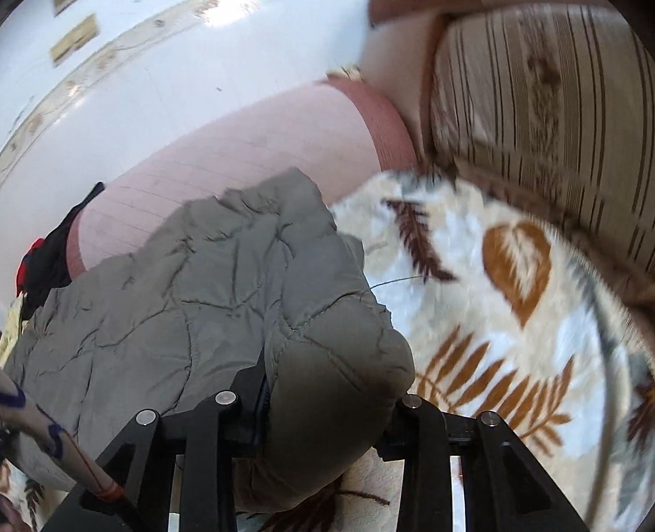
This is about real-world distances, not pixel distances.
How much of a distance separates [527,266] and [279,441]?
0.966ft

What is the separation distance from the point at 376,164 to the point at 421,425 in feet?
1.552

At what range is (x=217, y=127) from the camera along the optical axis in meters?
0.444

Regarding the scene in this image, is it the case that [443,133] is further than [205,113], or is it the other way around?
[205,113]

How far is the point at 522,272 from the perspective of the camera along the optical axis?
234mm

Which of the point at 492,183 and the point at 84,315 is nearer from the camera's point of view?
the point at 84,315

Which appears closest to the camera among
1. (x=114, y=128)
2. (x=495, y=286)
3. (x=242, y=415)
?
(x=242, y=415)

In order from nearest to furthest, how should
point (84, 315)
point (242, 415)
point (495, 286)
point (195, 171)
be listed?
point (242, 415) < point (84, 315) < point (495, 286) < point (195, 171)

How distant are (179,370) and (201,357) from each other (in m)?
0.017

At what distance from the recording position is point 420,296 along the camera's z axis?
250 millimetres

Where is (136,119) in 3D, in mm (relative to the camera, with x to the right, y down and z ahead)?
(-490, -394, 495)

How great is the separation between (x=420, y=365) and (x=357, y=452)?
0.157 metres

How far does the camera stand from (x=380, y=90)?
1.623 ft

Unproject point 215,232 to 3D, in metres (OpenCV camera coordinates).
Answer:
(-0.101, -0.031, 0.229)

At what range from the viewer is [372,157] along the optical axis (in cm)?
46.2

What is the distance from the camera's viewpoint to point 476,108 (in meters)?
0.336

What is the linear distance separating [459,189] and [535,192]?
128 mm

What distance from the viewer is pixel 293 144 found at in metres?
0.427

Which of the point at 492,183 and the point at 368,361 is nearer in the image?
the point at 368,361

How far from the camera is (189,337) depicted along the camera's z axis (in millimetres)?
163

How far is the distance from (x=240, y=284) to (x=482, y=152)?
41.8cm

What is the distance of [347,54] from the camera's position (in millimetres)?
582

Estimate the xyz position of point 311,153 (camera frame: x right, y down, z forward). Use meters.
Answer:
(-0.027, -0.193, 0.433)
